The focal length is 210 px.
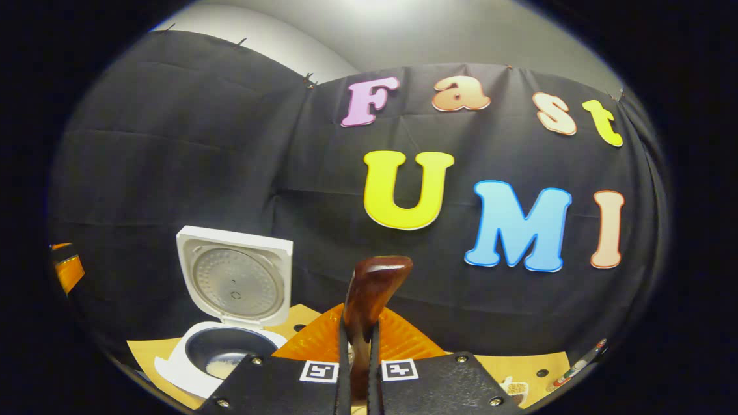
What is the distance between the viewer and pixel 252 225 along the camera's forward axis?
1.160m

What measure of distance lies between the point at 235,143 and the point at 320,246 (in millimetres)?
881

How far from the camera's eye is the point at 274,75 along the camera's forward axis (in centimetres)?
105.7

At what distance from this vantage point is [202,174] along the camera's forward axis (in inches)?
35.38

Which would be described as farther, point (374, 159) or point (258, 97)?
point (258, 97)

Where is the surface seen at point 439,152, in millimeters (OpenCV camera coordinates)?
(256, -226, 700)

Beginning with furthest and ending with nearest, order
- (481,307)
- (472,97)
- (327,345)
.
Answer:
(472,97) > (481,307) > (327,345)

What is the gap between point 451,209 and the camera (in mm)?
655

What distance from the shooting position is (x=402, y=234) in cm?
71.6

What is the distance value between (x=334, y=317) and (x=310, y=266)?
0.864 metres

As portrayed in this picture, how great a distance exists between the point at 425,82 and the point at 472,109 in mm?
266

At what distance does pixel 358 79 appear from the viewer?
940 millimetres

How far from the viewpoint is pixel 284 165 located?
3.641ft

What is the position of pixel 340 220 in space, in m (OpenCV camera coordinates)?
(-0.117, 0.060, 0.861)

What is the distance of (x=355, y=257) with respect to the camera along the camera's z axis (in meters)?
0.794

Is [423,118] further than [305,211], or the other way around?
[305,211]

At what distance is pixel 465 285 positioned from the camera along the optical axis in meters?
0.585

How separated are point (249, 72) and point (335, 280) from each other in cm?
151.6

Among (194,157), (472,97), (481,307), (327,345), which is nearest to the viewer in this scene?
(327,345)

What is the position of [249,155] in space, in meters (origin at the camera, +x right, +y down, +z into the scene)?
(-0.722, -0.370, 1.092)

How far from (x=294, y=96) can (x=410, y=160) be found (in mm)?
988

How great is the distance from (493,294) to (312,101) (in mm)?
1407

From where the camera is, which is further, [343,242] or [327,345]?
[343,242]
